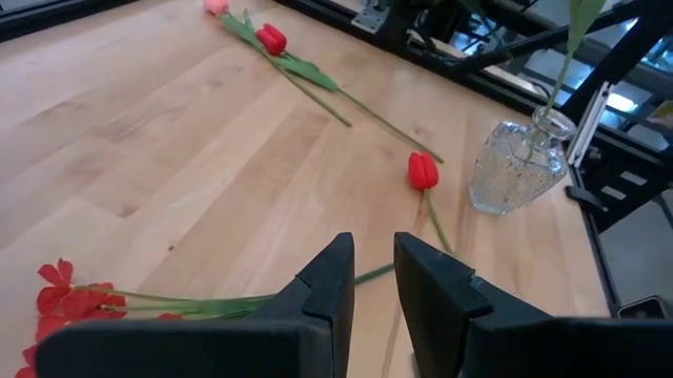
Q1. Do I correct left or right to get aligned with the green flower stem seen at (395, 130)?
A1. Right

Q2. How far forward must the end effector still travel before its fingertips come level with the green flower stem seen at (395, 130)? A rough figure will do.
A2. 38 centimeters

